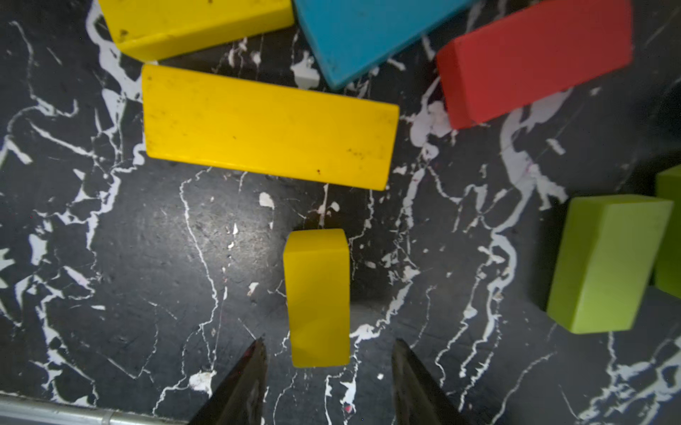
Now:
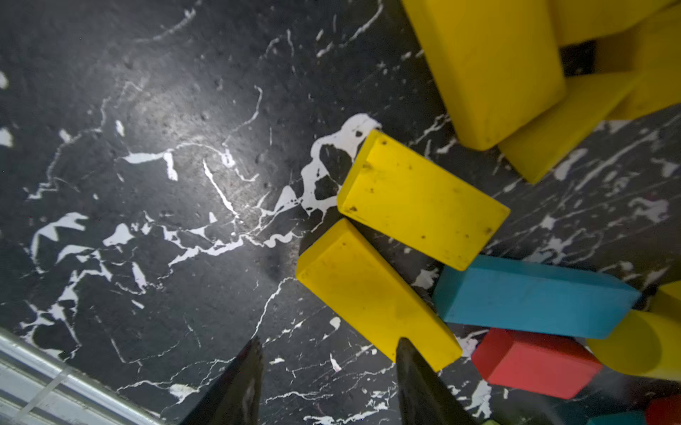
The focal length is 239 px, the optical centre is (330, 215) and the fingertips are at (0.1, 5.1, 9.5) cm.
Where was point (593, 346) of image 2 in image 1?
out of view
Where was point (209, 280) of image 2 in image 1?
[129, 240]
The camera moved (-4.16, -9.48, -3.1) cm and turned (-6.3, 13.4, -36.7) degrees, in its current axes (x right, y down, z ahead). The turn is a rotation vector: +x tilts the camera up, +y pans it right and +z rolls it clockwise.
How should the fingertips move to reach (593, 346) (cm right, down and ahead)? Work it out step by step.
Match in image 1: out of view, so can't triangulate
Depth ≈ 13.0 cm
Right of the camera ≈ 14.4 cm
Down from the camera ≈ 6.7 cm
From the fingertips = (right, down, depth) - fingertips = (14.4, 6.7, 13.0) - (0.1, 5.1, 9.5) = (14.3, 1.6, 3.5) cm
Would the fingertips close on that exact spot? no
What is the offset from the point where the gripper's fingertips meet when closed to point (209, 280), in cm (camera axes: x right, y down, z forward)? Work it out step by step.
Match in image 1: (129, 240)
Lens distortion: small
Without the rotation = (129, 240) rotated by (6.3, -13.4, 36.7) degrees = (48, 34)
Shift in y = 34 - 280 = -246 px
Pixels from centre = 34 - 215 = -181 px
Depth = (focal length · move down - pixels from centre · move ahead) / shift = (239 · (-9.48) - (-181) · (-3.1)) / (-246) = (-2265.72 - 561.1) / (-246) = -2826.82 / (-246) = 11.5 cm
Right of the camera ≈ -5.8 cm
Down from the camera ≈ 2.9 cm
From the fingertips = (right, down, depth) - fingertips = (-5.8, 2.9, 11.5) - (0.1, 5.1, 9.5) = (-5.9, -2.2, 2.0) cm
Would the fingertips close on that exact spot? no
